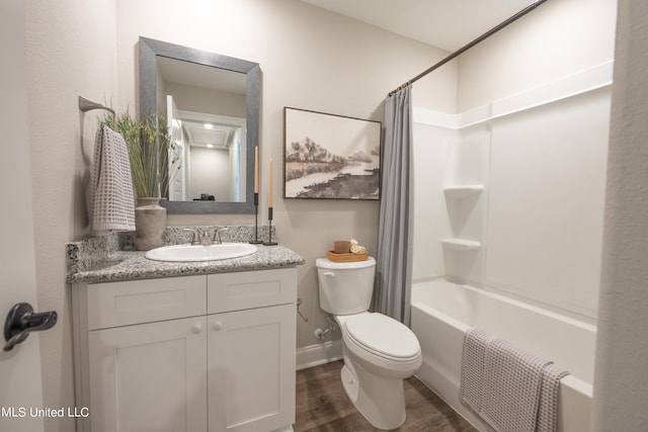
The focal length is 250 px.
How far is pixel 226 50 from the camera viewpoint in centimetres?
153

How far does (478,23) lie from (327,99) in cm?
127

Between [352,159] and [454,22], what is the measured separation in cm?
125

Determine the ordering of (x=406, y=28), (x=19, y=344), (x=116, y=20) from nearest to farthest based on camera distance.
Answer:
(x=19, y=344), (x=116, y=20), (x=406, y=28)

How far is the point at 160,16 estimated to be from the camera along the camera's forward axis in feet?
4.58

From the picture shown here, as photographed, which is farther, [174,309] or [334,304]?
[334,304]

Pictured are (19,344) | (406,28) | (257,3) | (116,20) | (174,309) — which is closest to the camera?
(19,344)

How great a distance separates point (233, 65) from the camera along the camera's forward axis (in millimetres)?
1538

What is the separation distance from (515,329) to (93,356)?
7.67 feet

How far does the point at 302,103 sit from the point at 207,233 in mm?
1049

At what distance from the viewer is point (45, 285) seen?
811 millimetres

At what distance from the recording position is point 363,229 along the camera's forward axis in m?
1.97

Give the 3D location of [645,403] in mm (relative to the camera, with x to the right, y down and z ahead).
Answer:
(333, 194, 262)

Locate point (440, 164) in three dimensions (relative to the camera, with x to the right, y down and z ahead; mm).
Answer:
(1044, -461, 2258)

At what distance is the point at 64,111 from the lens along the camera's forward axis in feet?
2.97

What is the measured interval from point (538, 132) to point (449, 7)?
1.04 m

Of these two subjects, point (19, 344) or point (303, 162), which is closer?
point (19, 344)

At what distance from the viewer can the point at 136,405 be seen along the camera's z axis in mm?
981

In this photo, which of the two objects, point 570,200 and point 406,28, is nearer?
point 570,200

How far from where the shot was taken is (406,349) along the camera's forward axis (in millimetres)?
1250

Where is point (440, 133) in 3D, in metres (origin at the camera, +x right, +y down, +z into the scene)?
(1.03, -0.73, 2.24)

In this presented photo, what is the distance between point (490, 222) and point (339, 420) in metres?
1.74

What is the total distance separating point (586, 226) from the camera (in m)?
1.50
